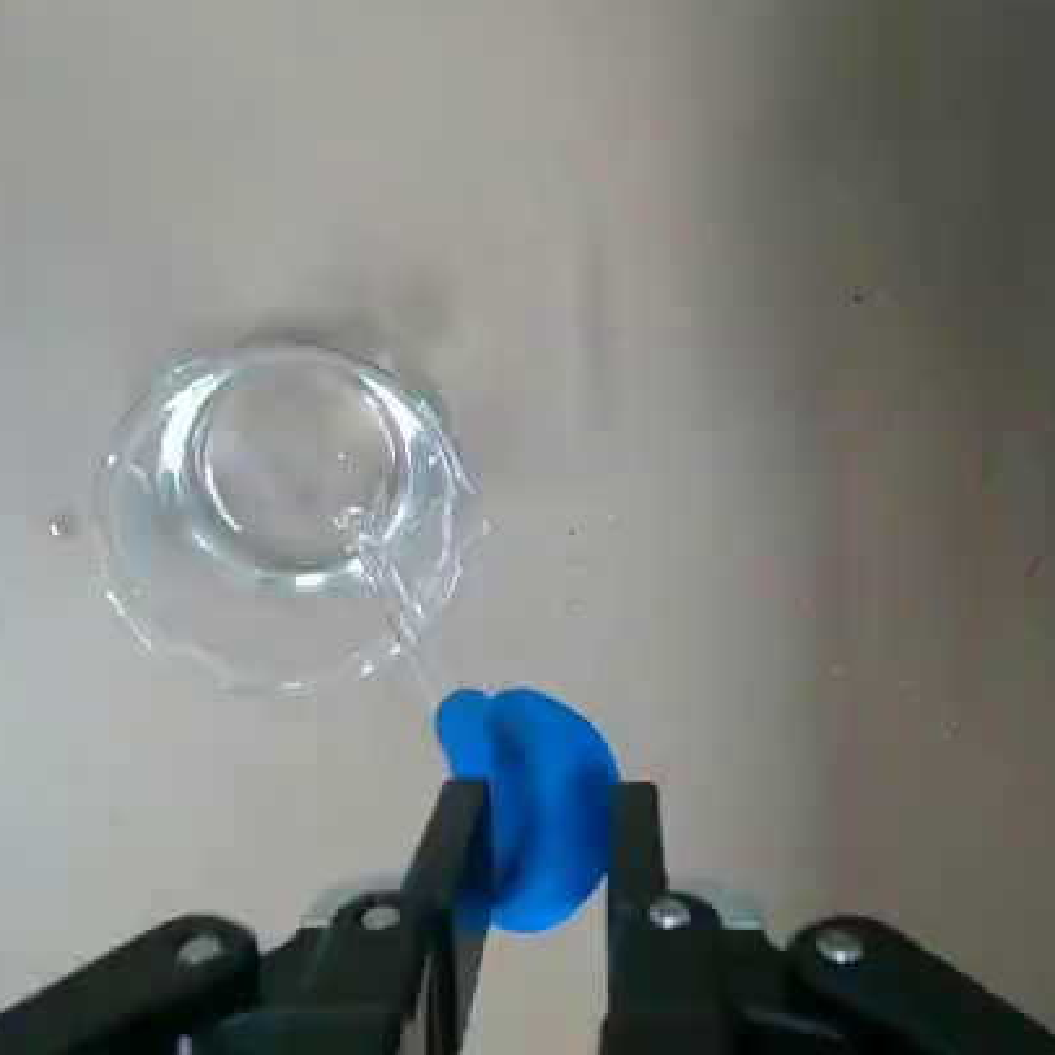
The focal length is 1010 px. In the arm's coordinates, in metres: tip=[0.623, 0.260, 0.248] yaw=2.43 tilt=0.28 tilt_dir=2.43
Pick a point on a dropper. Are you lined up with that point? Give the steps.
Dropper: at (401, 604)
Going straight down, the gripper lands at: (556, 829)
Offset right in the picture ≈ -0.006 m
Offset up in the picture ≈ -0.020 m (measured in the arm's xy plane; from this camera angle, the point appears above the landing spot)
Picture right, in the arm's axes = (cos(yaw), sin(yaw)) = (cos(2.43), sin(2.43)) = (-0.757, 0.653)
Picture up, in the arm's axes = (-sin(yaw), cos(yaw)) = (-0.653, -0.757)
Move = offset right · picture right + offset up · picture up = -0.006 · (-0.757, 0.653) + (-0.020) · (-0.653, -0.757) = (0.018, 0.011) m
Target = tip + move = (0.623, 0.260) + (0.018, 0.011) = (0.641, 0.271) m
Distance to move = √(0.018² + 0.011²) = 0.021 m
Lined up (within 0.02 m)? 0.021 ≥ 0.02, so no
